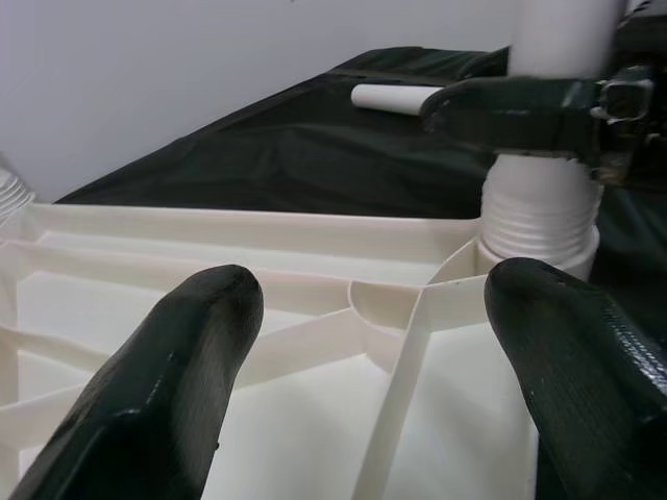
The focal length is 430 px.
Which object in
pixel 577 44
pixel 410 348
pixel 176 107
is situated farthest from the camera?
pixel 176 107

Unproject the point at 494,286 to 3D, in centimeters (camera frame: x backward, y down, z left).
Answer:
(-9.5, 0.9, -3.5)

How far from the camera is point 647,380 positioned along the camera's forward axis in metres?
0.06

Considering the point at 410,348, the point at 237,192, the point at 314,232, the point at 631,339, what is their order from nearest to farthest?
the point at 631,339 < the point at 410,348 < the point at 314,232 < the point at 237,192

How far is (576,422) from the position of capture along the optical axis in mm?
71

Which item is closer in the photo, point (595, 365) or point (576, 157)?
point (595, 365)

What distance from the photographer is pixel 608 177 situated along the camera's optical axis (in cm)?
13.6

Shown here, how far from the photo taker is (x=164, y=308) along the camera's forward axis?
0.242ft

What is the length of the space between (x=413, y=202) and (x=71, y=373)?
0.23 metres

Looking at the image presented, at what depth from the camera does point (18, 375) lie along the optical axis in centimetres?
23.9

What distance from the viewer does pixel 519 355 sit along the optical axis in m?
0.09

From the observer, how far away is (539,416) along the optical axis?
82mm

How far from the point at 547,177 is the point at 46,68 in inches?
17.79

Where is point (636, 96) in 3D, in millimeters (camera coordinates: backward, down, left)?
(-118, -42, -84)

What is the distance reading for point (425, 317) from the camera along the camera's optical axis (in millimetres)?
189

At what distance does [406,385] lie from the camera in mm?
169

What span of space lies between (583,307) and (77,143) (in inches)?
19.41

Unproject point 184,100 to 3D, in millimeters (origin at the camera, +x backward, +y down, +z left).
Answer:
(-493, -169, 173)

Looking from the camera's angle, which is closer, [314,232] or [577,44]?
[577,44]

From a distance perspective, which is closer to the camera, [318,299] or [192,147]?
[318,299]

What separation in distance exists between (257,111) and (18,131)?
0.802 ft

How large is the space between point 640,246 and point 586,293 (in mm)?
195

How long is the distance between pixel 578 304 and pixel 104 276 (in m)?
0.30
